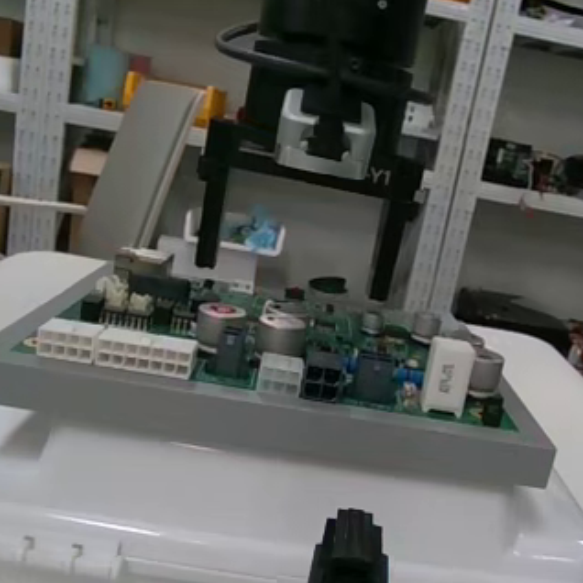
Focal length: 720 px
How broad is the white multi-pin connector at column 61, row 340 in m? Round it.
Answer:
0.02 m
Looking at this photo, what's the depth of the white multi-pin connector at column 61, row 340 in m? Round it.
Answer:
0.23 m
